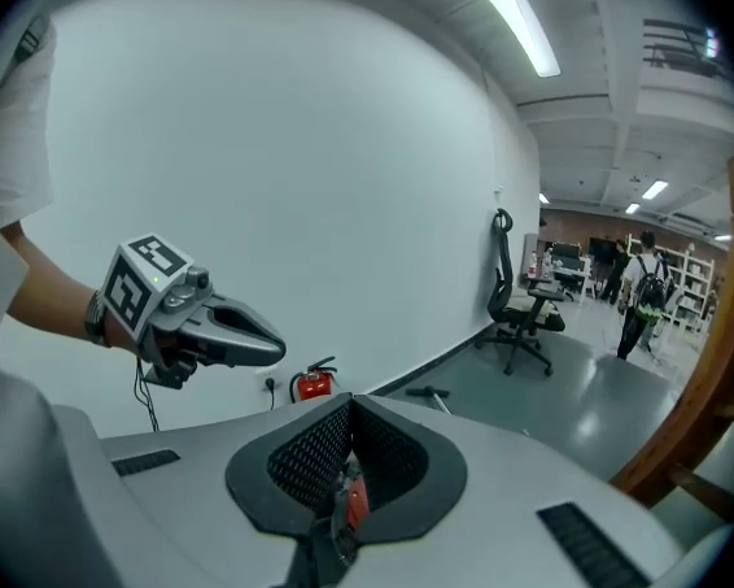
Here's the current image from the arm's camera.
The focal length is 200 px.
Locate the fire extinguisher and estimate the distance from the camera (m).
Answer: (x=314, y=383), 0.657 metres
